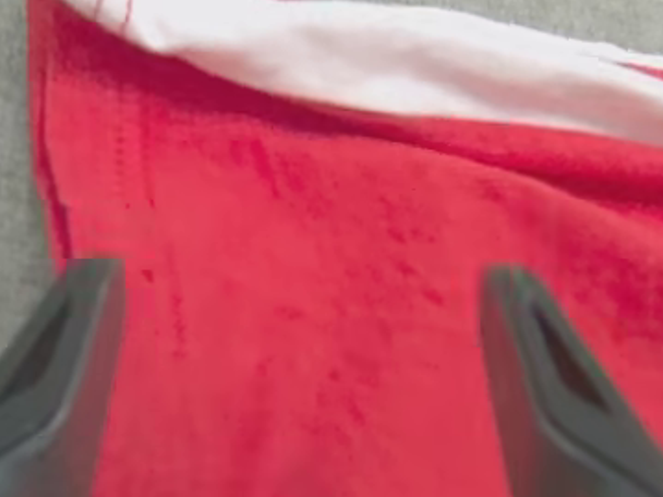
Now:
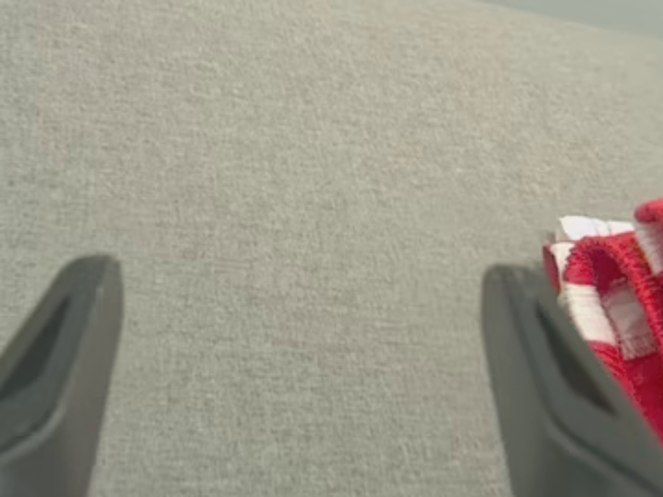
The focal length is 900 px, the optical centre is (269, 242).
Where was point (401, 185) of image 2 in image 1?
out of view
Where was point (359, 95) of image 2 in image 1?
out of view
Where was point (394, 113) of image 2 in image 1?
out of view
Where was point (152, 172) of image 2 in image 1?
out of view
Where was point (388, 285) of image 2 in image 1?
out of view
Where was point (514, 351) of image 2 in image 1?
on the gripper
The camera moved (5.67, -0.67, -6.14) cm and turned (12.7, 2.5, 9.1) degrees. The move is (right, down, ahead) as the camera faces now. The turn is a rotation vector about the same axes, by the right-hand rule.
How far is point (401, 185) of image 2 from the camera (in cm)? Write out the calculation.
Same point in image 1: out of view, so can't triangulate
Depth by eye ≈ 33.7 cm
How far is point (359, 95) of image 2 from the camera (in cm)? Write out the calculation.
Same point in image 1: out of view, so can't triangulate
Depth by eye ≈ 37.7 cm
